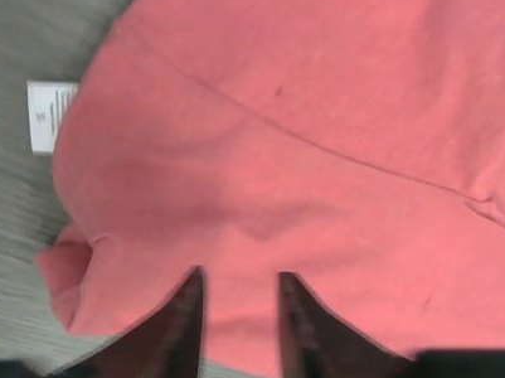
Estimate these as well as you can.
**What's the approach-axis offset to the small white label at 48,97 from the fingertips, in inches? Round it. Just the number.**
3

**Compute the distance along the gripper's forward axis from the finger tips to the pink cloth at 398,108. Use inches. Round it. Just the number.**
5

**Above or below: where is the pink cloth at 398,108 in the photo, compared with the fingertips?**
above

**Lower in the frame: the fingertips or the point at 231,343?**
the point at 231,343

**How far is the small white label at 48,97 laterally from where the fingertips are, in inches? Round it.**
left 3

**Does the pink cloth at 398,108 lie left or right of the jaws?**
right

